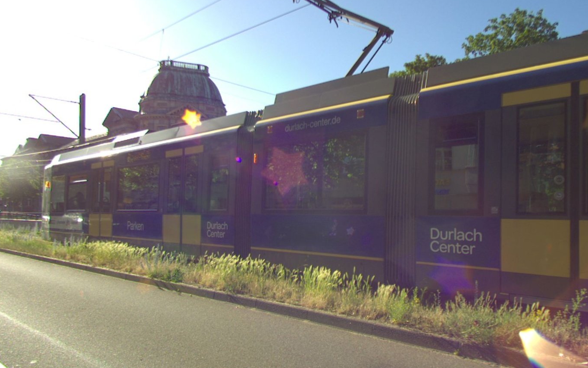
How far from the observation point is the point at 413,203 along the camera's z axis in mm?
5931

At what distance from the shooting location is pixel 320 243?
22.6 feet

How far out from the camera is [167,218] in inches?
397

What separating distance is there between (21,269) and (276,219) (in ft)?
22.1

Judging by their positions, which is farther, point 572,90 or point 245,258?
point 245,258

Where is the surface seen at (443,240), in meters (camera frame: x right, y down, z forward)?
(1.94, 0.71, 5.47)

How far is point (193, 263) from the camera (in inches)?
348

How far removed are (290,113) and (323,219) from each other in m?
1.94

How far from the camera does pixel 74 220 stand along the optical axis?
1382 centimetres

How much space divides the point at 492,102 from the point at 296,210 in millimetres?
3470

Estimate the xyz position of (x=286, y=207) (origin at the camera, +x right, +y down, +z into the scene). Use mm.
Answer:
(-133, 397, 7414)

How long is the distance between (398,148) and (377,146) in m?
0.35

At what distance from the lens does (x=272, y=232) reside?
7691 millimetres

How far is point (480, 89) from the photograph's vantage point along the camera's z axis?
5307 millimetres

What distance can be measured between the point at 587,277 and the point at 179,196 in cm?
778

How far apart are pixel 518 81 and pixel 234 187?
528cm

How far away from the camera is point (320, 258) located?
685 cm

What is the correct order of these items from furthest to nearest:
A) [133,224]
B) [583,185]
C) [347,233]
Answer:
1. [133,224]
2. [347,233]
3. [583,185]

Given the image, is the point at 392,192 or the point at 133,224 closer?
the point at 392,192

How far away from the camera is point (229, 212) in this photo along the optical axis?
866cm

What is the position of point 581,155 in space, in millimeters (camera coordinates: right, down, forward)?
(3039, -293, 4436)

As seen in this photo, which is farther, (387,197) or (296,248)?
(296,248)

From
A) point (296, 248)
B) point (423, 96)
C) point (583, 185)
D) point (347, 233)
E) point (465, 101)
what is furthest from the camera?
point (296, 248)
